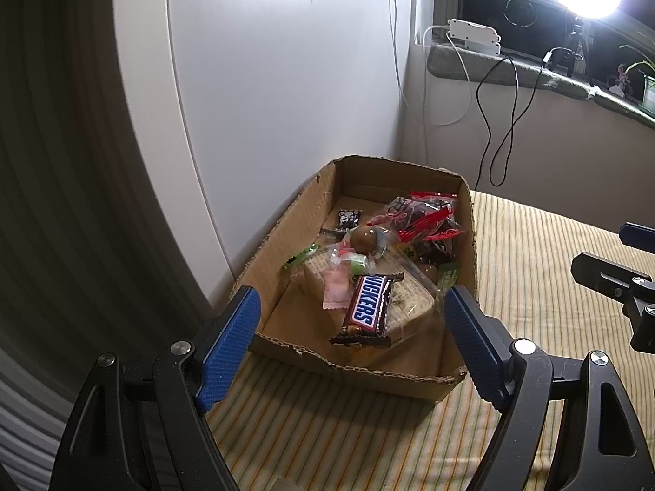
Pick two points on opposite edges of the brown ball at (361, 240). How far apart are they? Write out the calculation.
Real span ≈ 2.5 cm
Edges: (349, 240), (378, 240)
Apparent span = 378 - 349 = 29 px
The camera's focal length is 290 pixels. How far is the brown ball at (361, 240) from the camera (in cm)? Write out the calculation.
Depth = focal length × real span / apparent span = 290 × 2.5 / 29 = 25.0 cm
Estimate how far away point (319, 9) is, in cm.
24.5
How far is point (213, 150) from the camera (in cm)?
18.5
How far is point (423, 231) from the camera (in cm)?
23.9
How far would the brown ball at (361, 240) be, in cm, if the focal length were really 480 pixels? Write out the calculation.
Depth = focal length × real span / apparent span = 480 × 2.5 / 29 = 41.4 cm
